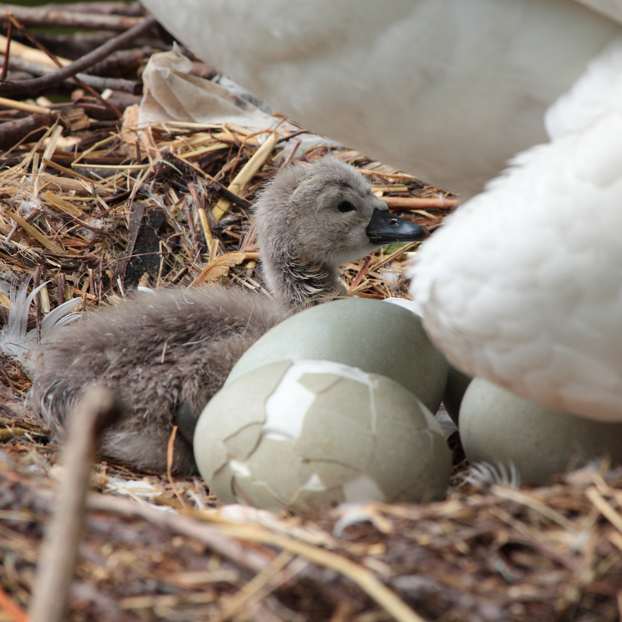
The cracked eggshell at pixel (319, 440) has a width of 59 mm.
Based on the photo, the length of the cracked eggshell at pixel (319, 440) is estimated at 98 mm.
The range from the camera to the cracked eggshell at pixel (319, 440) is 510 mm.
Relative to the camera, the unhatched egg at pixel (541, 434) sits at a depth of 533 mm.
